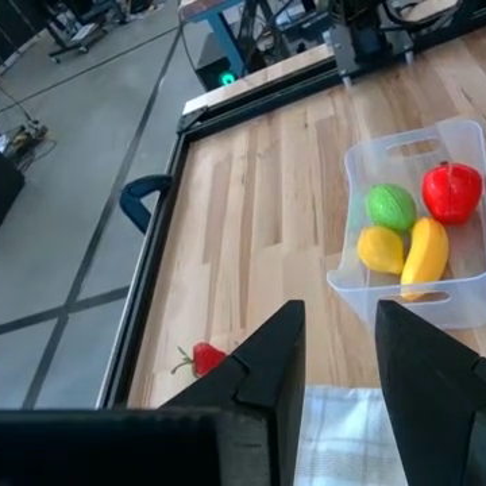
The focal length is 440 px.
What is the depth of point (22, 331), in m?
2.157
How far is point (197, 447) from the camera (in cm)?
3.6
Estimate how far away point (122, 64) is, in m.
4.640
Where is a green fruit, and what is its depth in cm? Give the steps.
Pixel: (390, 204)
Opposite edges: (366, 199), (415, 213)
Size in pixels = √((415 − 366)² + (213 − 199)²) = 51 px
True size ≈ 5.2 cm
Distance from the camera = focal length × true size / size in pixels = 440 × 5.2 / 51 = 44.9 cm
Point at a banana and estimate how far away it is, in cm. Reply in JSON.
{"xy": [429, 238], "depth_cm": 39.9}
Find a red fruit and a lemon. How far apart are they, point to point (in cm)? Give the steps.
Red fruit: at (454, 180), depth ≈ 39.6 cm
Lemon: at (378, 247), depth ≈ 41.0 cm
Offset across the image ≈ 9.1 cm
Depth offset = 41.0 − 39.6 = 1.4 cm
Straight-line distance = √(offset across the image² + depth offset²) = √(9.1² + 1.4²) = 9.2 cm
